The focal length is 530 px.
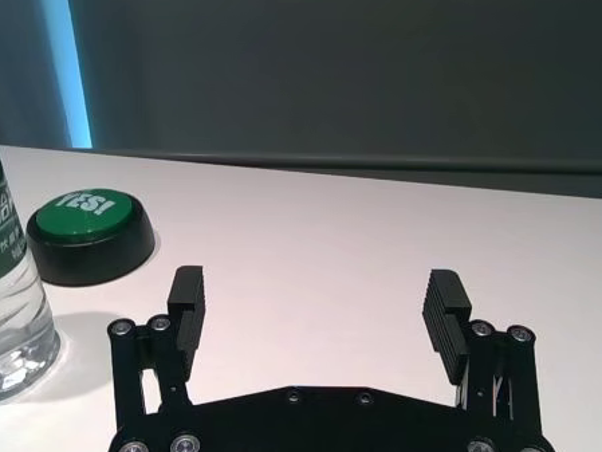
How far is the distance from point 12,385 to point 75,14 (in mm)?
836

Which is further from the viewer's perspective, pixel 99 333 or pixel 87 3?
pixel 87 3

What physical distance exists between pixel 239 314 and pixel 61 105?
86.7 centimetres

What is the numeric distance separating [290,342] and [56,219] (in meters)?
0.177

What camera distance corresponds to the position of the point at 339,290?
13.64 inches

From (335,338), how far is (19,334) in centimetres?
17.0

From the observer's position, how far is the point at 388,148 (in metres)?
0.956

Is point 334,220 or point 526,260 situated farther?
point 334,220

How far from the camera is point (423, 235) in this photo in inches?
15.92

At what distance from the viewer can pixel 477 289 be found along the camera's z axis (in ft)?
1.150

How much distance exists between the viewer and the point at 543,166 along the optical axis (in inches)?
36.47

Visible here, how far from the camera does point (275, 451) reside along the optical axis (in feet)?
0.338

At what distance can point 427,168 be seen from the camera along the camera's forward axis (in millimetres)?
874

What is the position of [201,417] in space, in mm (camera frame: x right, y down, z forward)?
(-21, 40, 109)

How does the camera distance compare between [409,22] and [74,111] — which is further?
[74,111]

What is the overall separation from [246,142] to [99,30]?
1.077 ft

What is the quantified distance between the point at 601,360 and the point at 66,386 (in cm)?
29.0

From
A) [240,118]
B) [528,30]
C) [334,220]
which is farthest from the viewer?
[240,118]

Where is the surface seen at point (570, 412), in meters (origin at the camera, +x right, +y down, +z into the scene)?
(0.133, 0.092, 0.267)

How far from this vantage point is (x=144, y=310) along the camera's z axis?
0.326 m

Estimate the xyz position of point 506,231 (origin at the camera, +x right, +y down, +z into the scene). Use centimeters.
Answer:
(15.7, 0.4, 41.1)

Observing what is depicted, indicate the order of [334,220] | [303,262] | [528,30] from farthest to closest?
[528,30]
[334,220]
[303,262]

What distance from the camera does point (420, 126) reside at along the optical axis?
92.7 cm
